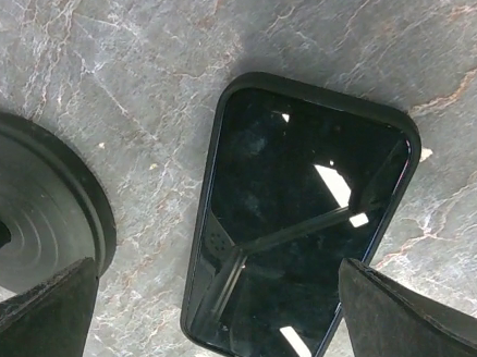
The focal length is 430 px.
What's the fingertip-to-target distance if the target is the phone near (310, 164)?
About 2.1 inches
